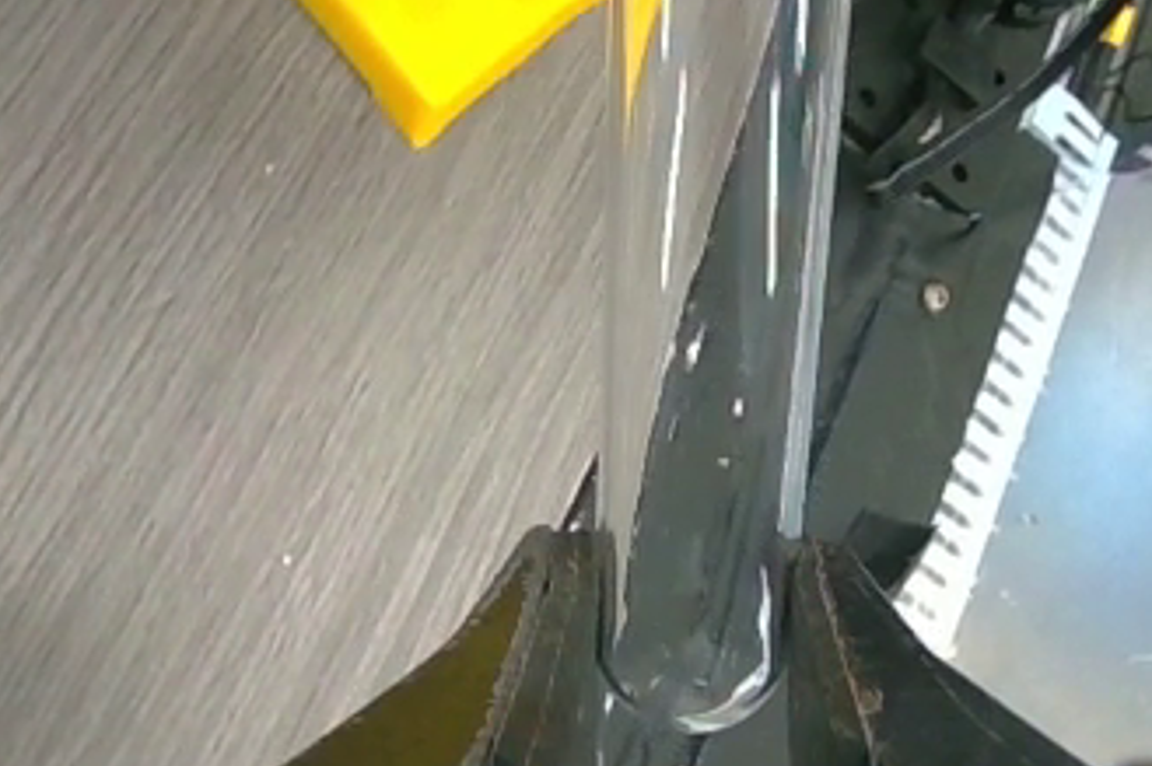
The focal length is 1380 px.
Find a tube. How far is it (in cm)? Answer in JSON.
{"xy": [730, 1], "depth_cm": 11.9}
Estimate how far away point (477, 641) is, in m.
0.106
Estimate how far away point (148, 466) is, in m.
0.305
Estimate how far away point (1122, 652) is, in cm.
45.3
